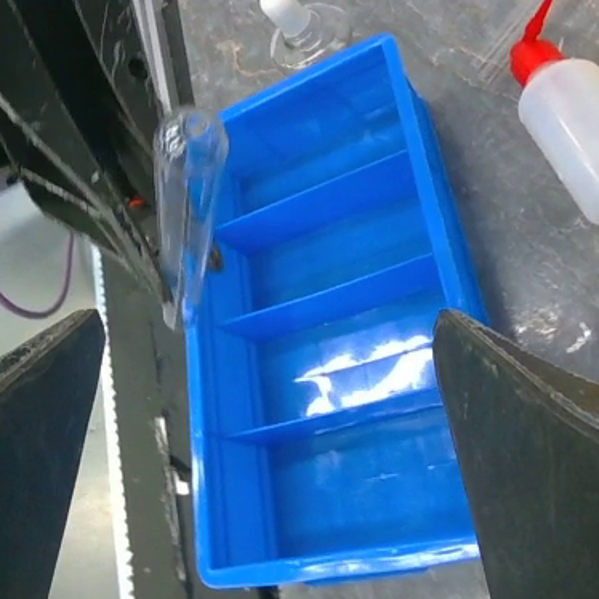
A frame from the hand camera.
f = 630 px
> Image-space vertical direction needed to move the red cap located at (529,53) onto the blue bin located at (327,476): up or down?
down
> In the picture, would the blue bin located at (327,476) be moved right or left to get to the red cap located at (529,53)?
right
